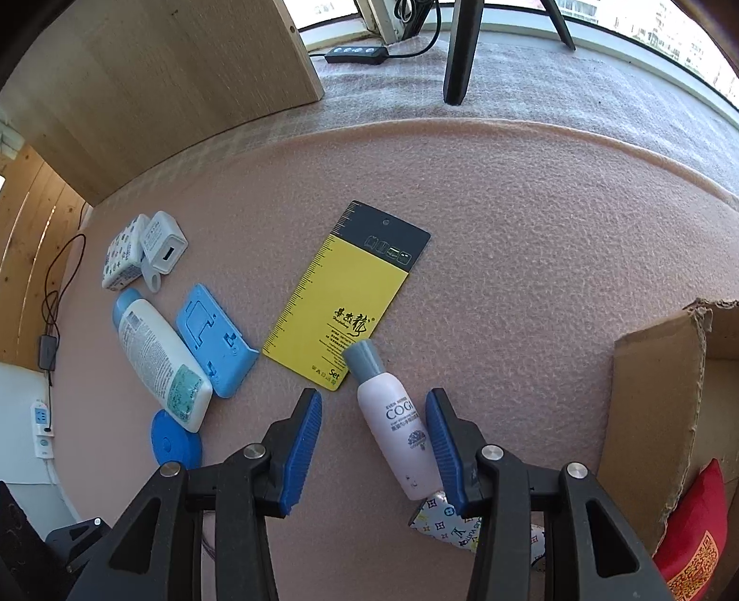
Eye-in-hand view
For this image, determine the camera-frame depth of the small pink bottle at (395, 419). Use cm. About 11 centimetres.
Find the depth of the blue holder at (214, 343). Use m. 0.16 metres or so.
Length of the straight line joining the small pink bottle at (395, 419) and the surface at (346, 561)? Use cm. Estimated: 9 centimetres.
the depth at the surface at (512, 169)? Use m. 0.14 metres or so.
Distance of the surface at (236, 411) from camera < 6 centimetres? no
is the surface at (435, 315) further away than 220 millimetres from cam no
